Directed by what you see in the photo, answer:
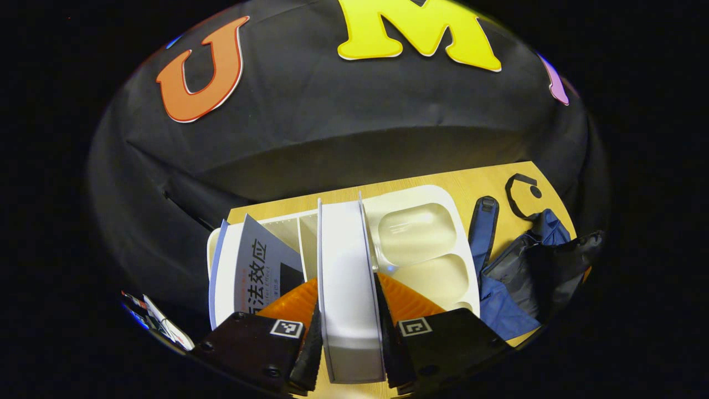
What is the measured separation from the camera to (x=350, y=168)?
0.40 meters

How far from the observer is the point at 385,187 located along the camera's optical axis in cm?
43.9

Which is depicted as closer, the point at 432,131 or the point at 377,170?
the point at 432,131

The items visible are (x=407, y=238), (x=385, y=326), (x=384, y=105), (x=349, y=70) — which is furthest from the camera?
(x=384, y=105)

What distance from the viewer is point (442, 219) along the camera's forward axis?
183 mm

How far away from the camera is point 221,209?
0.51 metres

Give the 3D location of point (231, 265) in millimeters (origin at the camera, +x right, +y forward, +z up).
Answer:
(-96, 105, -57)

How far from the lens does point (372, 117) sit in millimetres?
296

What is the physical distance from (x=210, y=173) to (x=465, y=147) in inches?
26.65

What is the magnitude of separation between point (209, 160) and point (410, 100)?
0.49 m

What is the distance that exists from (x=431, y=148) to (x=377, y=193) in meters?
0.18

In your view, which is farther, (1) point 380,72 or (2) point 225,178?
(2) point 225,178

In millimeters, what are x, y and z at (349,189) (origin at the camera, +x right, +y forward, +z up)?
(-8, 453, 36)

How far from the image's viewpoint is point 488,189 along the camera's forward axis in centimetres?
37.9

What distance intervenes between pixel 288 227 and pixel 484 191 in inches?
18.72

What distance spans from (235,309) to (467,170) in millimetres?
583

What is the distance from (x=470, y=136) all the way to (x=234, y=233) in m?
0.47

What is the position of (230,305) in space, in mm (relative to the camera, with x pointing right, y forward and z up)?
(-91, 83, -87)

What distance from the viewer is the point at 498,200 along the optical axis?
0.35 metres

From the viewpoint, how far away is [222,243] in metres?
0.12

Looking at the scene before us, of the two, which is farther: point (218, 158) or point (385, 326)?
point (218, 158)

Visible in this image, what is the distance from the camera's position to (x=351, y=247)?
12.9 cm

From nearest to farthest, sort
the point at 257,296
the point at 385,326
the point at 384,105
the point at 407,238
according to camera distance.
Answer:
1. the point at 385,326
2. the point at 257,296
3. the point at 407,238
4. the point at 384,105
